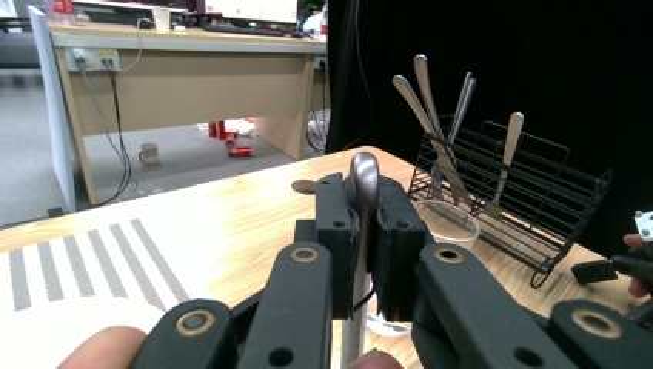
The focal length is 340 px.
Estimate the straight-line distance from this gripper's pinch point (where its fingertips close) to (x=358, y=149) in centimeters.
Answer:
62.1

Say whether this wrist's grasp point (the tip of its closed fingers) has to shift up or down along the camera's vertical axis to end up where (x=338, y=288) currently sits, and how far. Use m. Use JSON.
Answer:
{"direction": "down", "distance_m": 0.018}

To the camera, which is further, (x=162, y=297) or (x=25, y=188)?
(x=25, y=188)

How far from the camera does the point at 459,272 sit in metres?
0.067

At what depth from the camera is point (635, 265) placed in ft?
1.181

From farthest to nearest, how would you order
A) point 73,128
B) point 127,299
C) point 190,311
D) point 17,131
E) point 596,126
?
point 17,131, point 73,128, point 596,126, point 127,299, point 190,311

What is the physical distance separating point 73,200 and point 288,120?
123.7 centimetres

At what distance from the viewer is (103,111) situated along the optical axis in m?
1.356

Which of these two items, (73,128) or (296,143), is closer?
(73,128)

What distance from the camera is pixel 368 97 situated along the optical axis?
161.6 cm

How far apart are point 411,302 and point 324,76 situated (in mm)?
2055

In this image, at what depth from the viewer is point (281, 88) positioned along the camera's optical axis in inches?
74.30

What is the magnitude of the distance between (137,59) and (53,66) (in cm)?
28.2

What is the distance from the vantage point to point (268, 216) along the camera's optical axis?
46.1 cm

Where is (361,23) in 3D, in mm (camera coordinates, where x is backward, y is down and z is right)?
(-1459, -704, 155)

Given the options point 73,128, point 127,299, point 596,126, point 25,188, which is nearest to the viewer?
point 127,299

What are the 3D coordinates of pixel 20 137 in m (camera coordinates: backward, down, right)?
(-1.997, -0.281, -1.836)

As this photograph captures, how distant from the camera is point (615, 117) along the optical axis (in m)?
0.919

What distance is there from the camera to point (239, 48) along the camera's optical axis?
1610mm

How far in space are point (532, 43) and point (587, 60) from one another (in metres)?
0.167

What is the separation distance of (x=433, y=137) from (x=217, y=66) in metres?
1.409

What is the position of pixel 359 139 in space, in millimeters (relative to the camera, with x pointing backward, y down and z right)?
(-1757, -237, 177)

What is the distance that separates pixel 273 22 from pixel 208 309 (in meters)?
2.217

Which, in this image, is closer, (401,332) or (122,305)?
(122,305)

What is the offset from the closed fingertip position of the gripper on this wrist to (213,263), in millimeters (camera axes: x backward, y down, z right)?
(-253, 80, -133)

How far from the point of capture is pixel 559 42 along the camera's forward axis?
988 mm

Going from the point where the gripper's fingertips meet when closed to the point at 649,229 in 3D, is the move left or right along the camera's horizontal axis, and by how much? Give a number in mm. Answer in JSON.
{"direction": "right", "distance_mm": 310}
